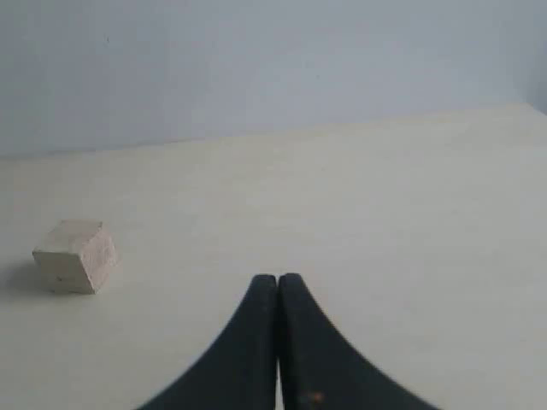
Input: At which pixel can you see the small wood cube, and how far away, in centimetres?
Output: (x=76, y=255), 38 centimetres
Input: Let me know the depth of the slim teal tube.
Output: not found
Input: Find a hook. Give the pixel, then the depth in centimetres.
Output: not found
